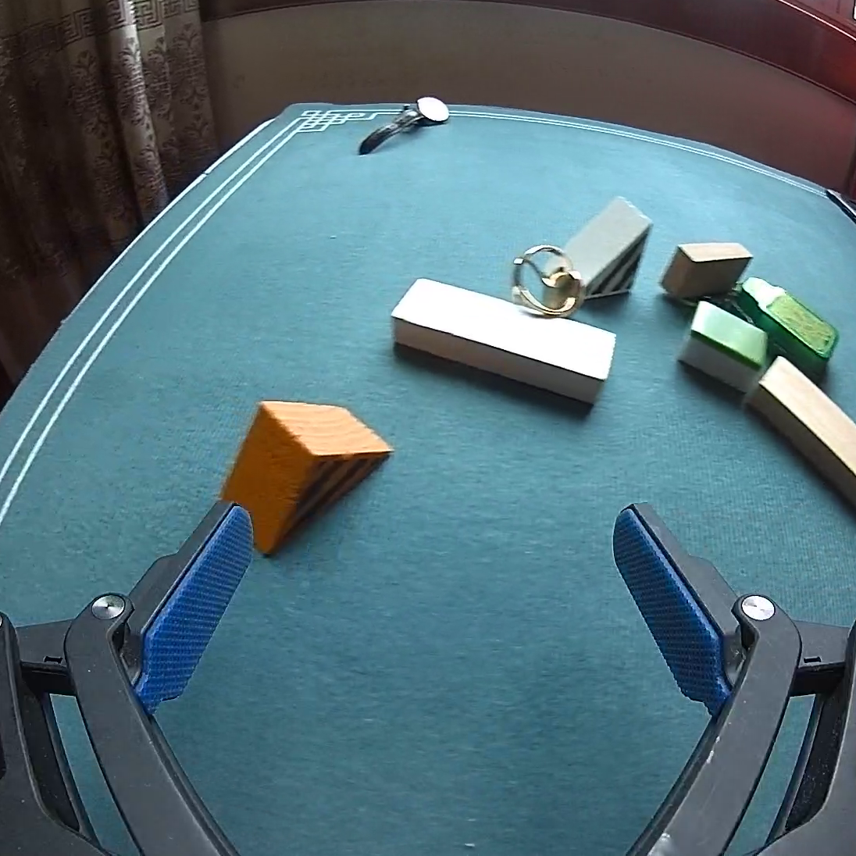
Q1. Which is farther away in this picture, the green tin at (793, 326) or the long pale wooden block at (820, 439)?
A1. green tin

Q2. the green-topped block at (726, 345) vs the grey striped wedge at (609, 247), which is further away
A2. grey striped wedge

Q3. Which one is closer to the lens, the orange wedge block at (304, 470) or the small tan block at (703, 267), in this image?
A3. orange wedge block

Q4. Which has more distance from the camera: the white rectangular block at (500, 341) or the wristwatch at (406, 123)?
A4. wristwatch

